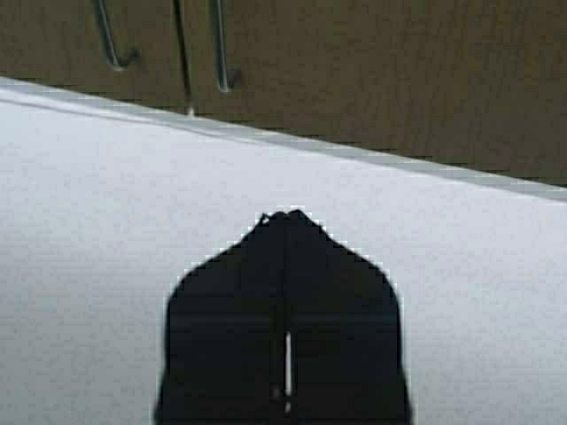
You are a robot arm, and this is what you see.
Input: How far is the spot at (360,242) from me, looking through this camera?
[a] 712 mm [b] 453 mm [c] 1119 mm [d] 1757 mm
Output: a
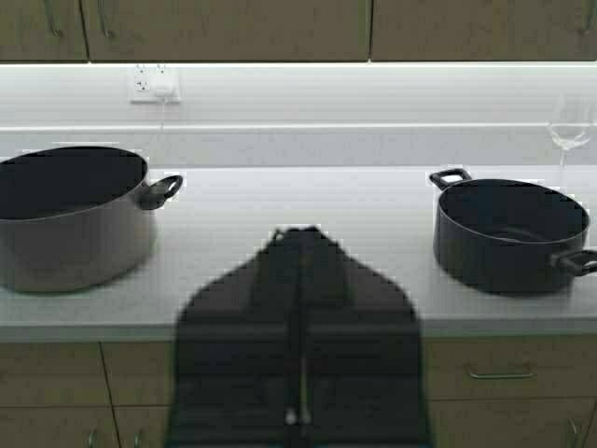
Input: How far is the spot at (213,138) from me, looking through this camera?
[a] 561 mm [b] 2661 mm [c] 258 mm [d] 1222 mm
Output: d
